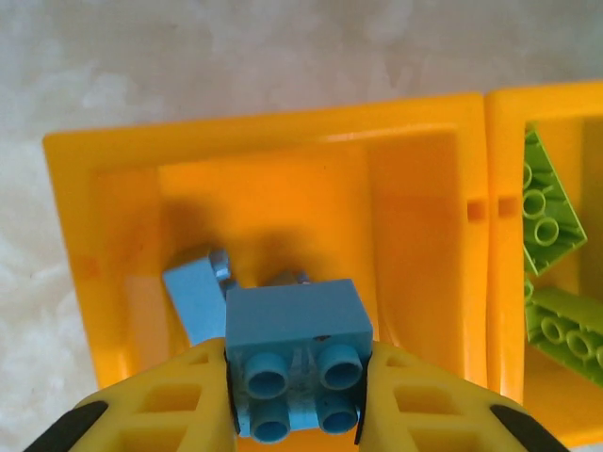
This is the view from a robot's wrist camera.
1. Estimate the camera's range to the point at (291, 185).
About 17.7 centimetres
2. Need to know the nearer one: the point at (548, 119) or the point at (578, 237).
The point at (548, 119)
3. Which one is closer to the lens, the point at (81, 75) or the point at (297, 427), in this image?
The point at (297, 427)
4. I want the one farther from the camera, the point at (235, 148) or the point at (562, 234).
The point at (562, 234)
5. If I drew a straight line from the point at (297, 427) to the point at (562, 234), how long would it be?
About 16.9 centimetres
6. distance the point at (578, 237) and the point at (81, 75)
About 24.3 centimetres
